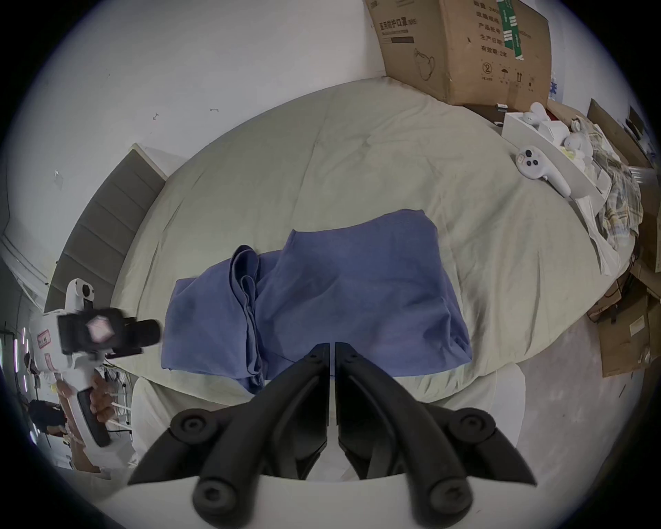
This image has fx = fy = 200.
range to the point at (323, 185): 31.5 cm
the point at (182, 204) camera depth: 51.5 cm
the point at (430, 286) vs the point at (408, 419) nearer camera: The point at (408, 419)
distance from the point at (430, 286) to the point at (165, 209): 90.2 cm
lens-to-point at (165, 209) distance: 58.5 cm
